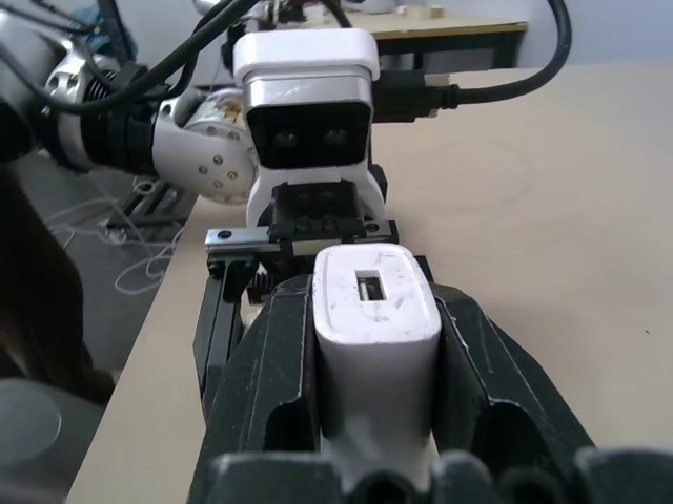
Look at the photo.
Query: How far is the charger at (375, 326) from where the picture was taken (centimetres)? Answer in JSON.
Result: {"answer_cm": 7.0}
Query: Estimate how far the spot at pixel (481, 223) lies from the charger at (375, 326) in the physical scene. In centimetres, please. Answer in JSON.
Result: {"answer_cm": 23.5}
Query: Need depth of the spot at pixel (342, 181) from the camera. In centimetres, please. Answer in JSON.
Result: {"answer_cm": 17.6}
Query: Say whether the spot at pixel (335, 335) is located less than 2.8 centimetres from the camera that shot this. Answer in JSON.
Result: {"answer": false}
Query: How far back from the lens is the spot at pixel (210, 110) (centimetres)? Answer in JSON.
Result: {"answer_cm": 24.8}
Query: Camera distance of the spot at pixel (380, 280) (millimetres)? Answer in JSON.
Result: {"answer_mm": 81}
